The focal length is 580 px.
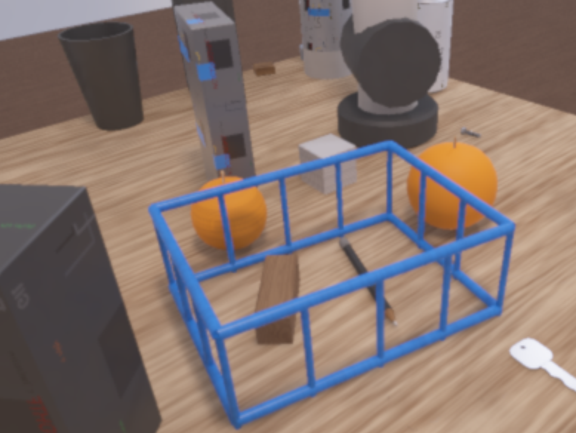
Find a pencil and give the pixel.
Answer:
[363, 269]

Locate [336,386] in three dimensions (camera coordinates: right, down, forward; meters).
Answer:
(0.031, 0.108, 0.363)

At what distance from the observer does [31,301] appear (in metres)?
0.235

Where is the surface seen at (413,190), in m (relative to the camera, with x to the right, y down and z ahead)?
(0.106, -0.022, 0.482)

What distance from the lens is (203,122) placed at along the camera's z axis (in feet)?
1.736

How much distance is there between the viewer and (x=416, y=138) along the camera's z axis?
2.094ft

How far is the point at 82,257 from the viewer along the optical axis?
0.269m

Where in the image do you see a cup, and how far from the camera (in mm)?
(105, 71), 710 mm

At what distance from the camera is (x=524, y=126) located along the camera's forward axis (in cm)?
67.2

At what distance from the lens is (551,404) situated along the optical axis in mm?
333

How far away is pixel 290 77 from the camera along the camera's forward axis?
2.896 feet

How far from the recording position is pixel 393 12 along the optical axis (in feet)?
1.930

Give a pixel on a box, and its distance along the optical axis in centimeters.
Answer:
(216, 89), 48.9 centimeters
